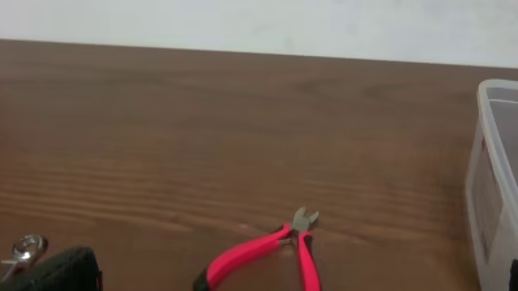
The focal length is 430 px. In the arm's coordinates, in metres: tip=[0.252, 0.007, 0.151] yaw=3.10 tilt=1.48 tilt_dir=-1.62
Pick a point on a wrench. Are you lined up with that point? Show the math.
Wrench: pixel (18, 253)
Spot straight below the gripper: below the image
Error right in the image ≈ -0.195 m
Error up in the image ≈ 0.140 m
Image right, in the arm's axes = (cos(yaw), sin(yaw)) = (cos(3.10), sin(3.10)) = (-0.999, 0.042)
Image up, in the arm's axes = (-sin(yaw), cos(yaw)) = (-0.042, -0.999)
Move = error right × image right + error up × image up = -0.195 × (-0.999, 0.042) + 0.140 × (-0.042, -0.999) = (0.189, -0.148) m
New position = tip + move = (0.252, 0.007) + (0.189, -0.148) = (0.441, -0.141) m
Distance to move = √(0.189² + (-0.148)²) = 0.240 m
Lined up (within 0.02 m)? 0.240 ≥ 0.02, so no
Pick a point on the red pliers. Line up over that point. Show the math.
Red pliers: pixel (239, 256)
Spot straight below the gripper: below the image
Error right in the image ≈ -0.040 m
Error up in the image ≈ 0.139 m
Image right, in the arm's axes = (cos(yaw), sin(yaw)) = (cos(3.10), sin(3.10)) = (-0.999, 0.042)
Image up, in the arm's axes = (-sin(yaw), cos(yaw)) = (-0.042, -0.999)
Move = error right × image right + error up × image up = -0.040 × (-0.999, 0.042) + 0.139 × (-0.042, -0.999) = (0.034, -0.141) m
New position = tip + move = (0.252, 0.007) + (0.034, -0.141) = (0.286, -0.134) m
Distance to move = √(0.034² + (-0.141)²) = 0.145 m
Lined up already (within 0.02 m)? 0.145 ≥ 0.02, so no
